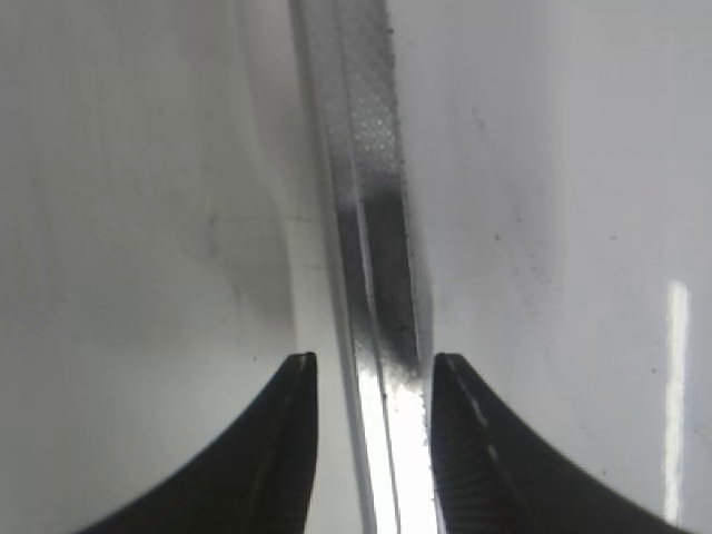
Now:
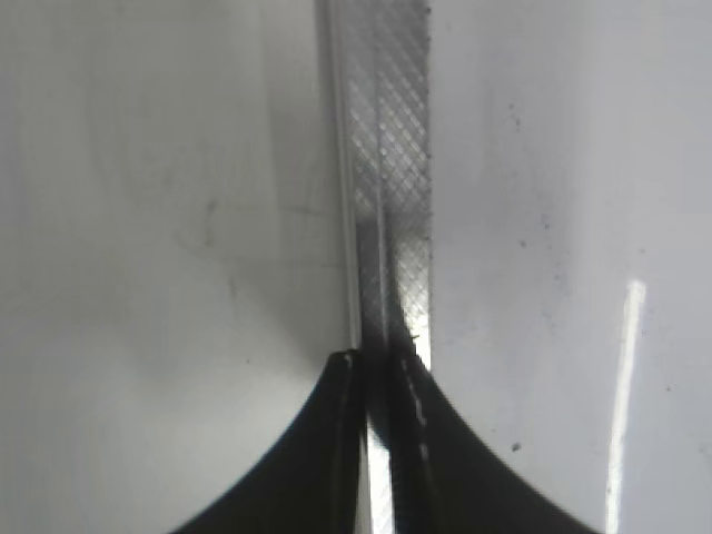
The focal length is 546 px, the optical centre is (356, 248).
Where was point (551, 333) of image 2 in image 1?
[533, 321]
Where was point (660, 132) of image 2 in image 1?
[620, 129]
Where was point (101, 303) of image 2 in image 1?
[119, 311]
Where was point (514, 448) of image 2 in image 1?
hidden
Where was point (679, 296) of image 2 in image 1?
[656, 281]
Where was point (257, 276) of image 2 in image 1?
[257, 281]
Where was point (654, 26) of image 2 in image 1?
[605, 32]
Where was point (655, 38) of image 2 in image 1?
[607, 43]
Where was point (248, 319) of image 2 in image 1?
[251, 321]
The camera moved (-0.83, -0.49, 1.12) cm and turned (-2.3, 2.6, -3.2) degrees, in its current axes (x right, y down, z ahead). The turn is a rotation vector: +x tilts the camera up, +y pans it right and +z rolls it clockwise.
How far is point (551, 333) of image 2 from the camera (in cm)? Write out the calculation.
Same point in image 1: (533, 321)
Lens distortion: small
With the camera's turn undone = (533, 321) rotated by (2.3, -2.6, 3.2) degrees = (502, 307)
Parallax in x = 502 − 551 = -49 px
Pixels from centre = 502 − 356 = 146 px
Depth = (focal length × move right − pixels from centre × move ahead) ÷ parallax = (546 × (-0.83) − 146 × 1.12) ÷ (-49) = (-453.18 − 163.52) ÷ (-49) = -616.7 ÷ (-49) = 12.6 cm
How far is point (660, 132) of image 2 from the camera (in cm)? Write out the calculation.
Same point in image 1: (620, 129)
Lens distortion: small
With the camera's turn undone = (620, 129) rotated by (2.3, -2.6, 3.2) degrees = (599, 123)
Parallax in x = 599 − 660 = -61 px
Pixels from centre = 599 − 356 = 243 px
Depth = (focal length × move right − pixels from centre × move ahead) ÷ parallax = (546 × (-0.83) − 243 × 1.12) ÷ (-61) = (-453.18 − 272.16) ÷ (-61) = -725.34 ÷ (-61) = 11.9 cm
